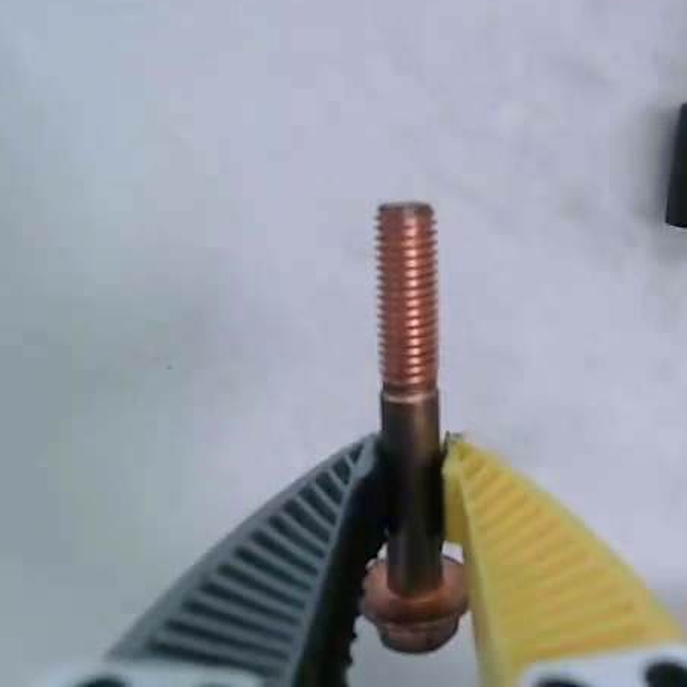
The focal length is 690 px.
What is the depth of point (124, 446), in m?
0.257
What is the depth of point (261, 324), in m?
0.237
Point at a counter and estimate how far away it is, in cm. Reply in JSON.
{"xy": [133, 183], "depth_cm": 22.7}
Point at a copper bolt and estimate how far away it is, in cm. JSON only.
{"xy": [406, 321], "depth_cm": 11.1}
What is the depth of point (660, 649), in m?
0.079
